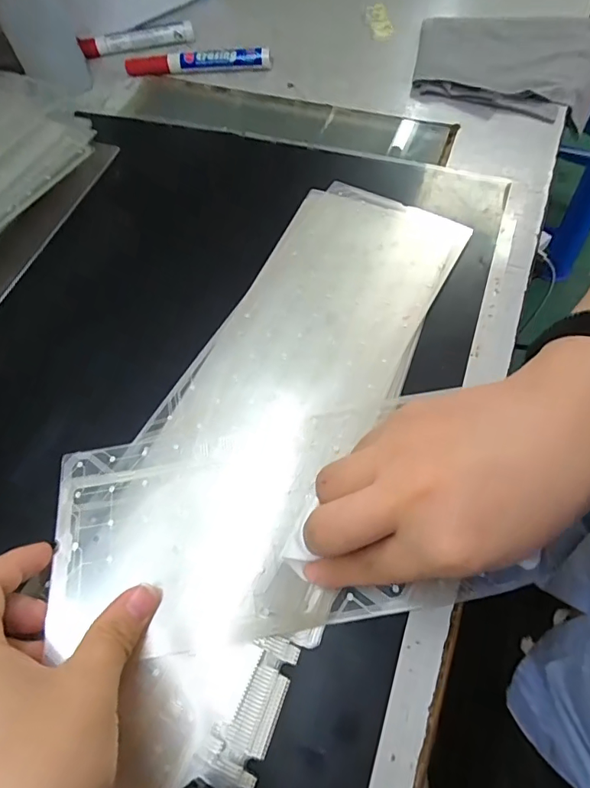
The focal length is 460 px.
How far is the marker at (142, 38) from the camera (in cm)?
47.0
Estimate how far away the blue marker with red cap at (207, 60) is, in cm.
44.5
